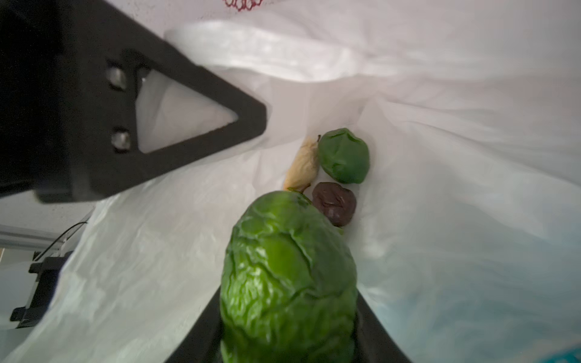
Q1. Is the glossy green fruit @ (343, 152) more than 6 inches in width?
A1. no

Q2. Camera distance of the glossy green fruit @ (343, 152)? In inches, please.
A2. roughly 10.5 inches

